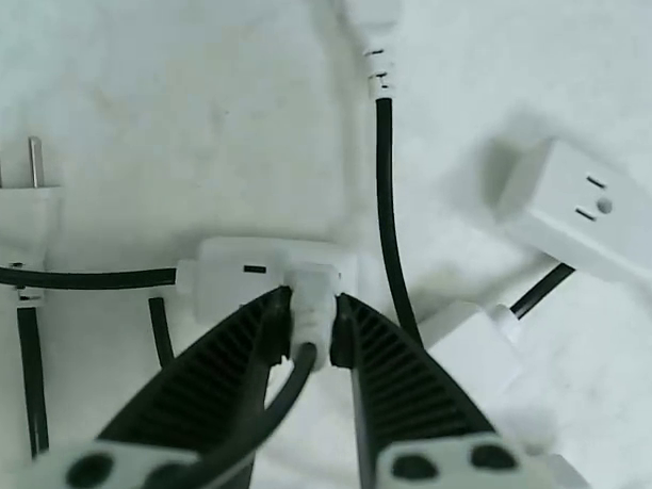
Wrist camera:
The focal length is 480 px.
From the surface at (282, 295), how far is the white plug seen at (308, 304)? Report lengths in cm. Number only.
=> 0.8
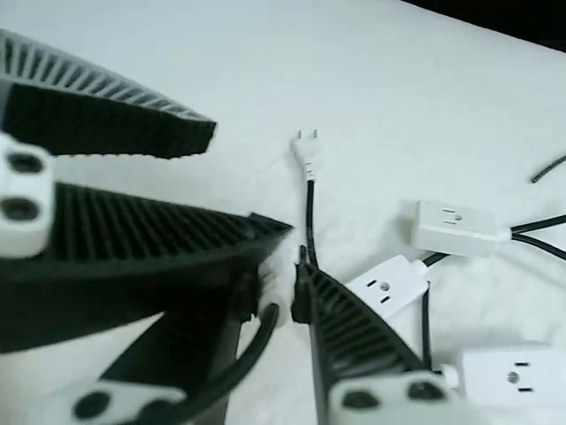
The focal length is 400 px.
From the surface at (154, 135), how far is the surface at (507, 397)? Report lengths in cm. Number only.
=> 22.5
